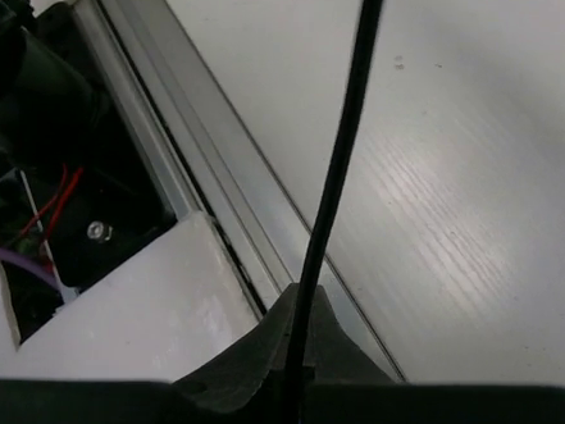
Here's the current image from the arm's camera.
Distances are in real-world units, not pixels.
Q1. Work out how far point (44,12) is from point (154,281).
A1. 22.9 cm

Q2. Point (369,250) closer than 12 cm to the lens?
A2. no

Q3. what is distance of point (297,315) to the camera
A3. 11.4 cm

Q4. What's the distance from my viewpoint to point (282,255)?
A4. 24.2 cm

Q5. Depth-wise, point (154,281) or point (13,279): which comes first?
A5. point (154,281)

